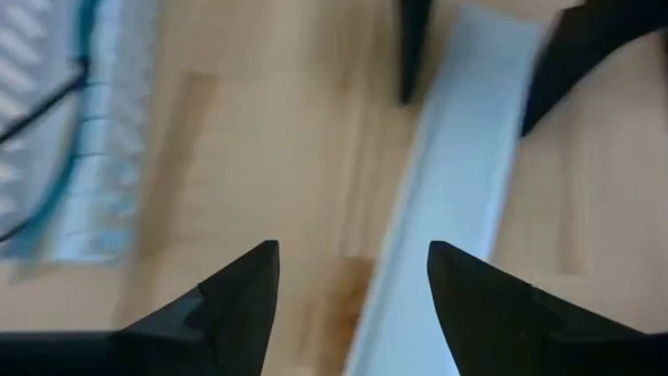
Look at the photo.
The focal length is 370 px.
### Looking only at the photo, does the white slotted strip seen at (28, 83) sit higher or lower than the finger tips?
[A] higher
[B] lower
[A] higher

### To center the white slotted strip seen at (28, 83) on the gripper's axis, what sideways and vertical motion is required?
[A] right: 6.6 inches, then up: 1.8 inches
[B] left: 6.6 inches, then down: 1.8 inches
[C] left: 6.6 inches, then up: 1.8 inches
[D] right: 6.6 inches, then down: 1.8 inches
[C] left: 6.6 inches, then up: 1.8 inches

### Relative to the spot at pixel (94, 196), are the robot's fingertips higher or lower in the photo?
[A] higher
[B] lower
[B] lower

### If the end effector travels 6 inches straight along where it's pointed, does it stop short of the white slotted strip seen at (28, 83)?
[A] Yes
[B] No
[B] No

